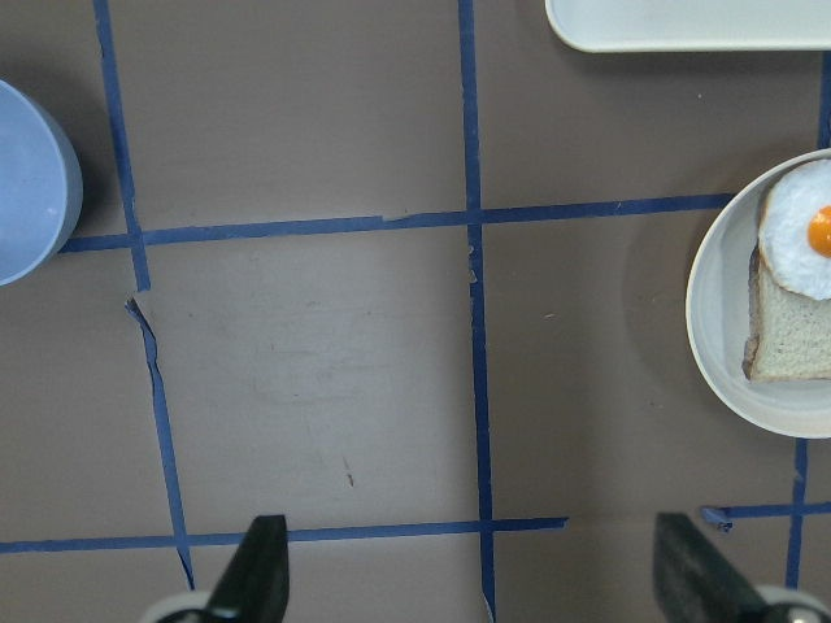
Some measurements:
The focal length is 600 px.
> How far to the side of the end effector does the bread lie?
Right by 0.242m
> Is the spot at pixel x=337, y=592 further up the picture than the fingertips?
No
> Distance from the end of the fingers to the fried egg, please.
0.349m
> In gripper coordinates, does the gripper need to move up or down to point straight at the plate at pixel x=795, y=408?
Down
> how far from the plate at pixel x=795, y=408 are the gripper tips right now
0.381m
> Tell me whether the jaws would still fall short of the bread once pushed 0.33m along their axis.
No
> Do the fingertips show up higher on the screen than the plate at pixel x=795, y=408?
No
